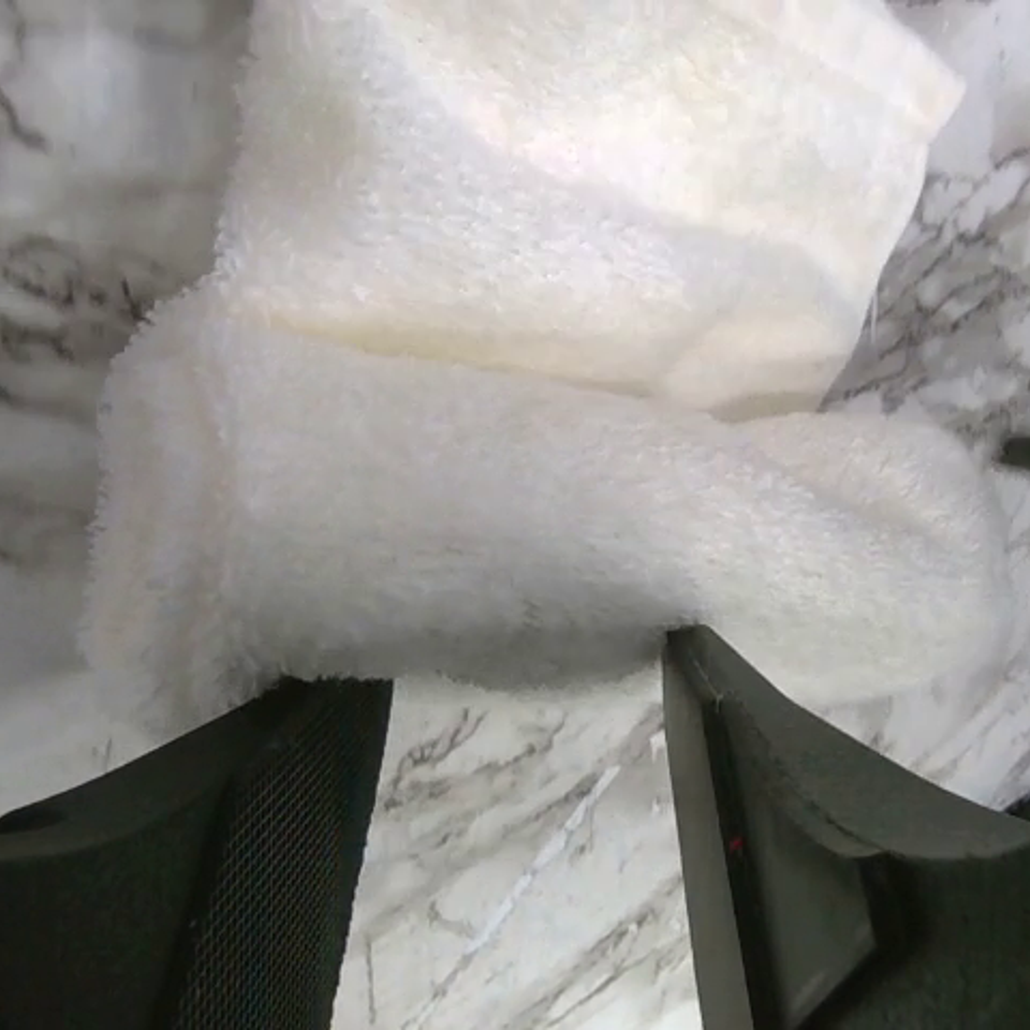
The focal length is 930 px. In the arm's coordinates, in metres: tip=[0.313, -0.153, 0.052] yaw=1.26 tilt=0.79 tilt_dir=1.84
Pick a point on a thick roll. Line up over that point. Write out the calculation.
Thick roll: pixel (511, 537)
Going straight down, the gripper lands at: (525, 642)
Offset right in the image ≈ -0.011 m
Offset up in the image ≈ 0.027 m
Image right, in the arm's axes = (cos(yaw), sin(yaw)) = (cos(1.26), sin(1.26)) = (0.306, 0.952)
Image up, in the arm's axes = (-sin(yaw), cos(yaw)) = (-0.952, 0.306)
Move = offset right × image right + offset up × image up = -0.011 × (0.306, 0.952) + 0.027 × (-0.952, 0.306) = (-0.029, -0.002) m
Goal = tip + move = (0.313, -0.153) + (-0.029, -0.002) = (0.284, -0.155) m
Distance to move = √((-0.029)² + (-0.002)²) = 0.029 m
Lined up before moving (within 0.02 m)? 0.029 ≥ 0.02, so no
